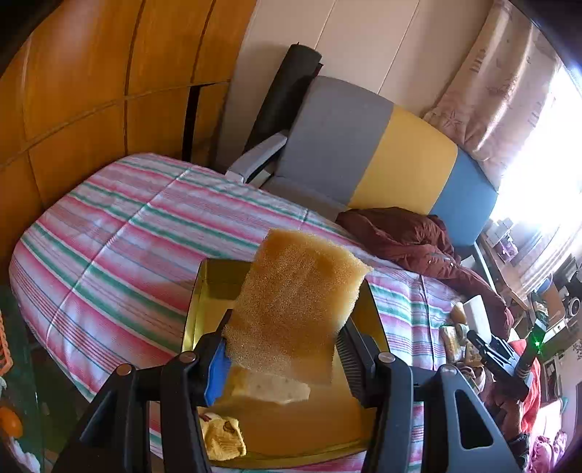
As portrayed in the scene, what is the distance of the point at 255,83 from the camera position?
0.99 metres

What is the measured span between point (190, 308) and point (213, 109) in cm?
116.9

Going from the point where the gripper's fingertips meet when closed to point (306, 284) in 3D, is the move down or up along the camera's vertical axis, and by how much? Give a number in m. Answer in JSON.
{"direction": "up", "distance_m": 0.020}

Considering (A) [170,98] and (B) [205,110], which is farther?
(B) [205,110]

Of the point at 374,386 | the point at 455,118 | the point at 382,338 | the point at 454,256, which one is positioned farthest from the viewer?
the point at 455,118

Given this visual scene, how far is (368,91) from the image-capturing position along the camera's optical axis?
29.71 inches

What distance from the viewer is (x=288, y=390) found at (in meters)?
0.22

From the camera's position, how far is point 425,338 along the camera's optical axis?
1.237ft

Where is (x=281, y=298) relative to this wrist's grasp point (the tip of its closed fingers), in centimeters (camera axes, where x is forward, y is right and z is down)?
(-2.6, -0.2, -1.4)

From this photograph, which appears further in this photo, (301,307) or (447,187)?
(447,187)

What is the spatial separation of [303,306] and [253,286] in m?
0.03

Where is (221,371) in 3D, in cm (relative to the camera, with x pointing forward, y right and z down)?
(7.9, -2.6, 4.8)

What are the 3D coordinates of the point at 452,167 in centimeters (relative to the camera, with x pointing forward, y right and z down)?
(76.7, 77.4, -40.3)

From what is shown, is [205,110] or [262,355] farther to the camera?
[205,110]

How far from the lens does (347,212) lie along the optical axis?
555 mm

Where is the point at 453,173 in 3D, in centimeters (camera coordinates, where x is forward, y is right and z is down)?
(77.6, 78.6, -37.8)

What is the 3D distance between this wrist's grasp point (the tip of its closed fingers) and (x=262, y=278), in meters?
0.03

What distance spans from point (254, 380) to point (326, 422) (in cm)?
13.1

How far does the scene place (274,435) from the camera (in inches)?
8.34

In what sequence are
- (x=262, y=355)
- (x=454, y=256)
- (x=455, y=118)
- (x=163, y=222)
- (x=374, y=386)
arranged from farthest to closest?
(x=455, y=118)
(x=454, y=256)
(x=163, y=222)
(x=262, y=355)
(x=374, y=386)

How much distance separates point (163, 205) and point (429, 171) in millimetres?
1025

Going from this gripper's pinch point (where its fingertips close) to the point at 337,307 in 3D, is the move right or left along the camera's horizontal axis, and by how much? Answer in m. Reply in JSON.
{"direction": "right", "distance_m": 0.025}

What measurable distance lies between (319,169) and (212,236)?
0.70m

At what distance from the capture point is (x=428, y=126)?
0.74m

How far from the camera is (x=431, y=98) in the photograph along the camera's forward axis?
0.76 meters

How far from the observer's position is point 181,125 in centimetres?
83.5

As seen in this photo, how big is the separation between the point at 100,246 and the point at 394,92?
4.329 ft
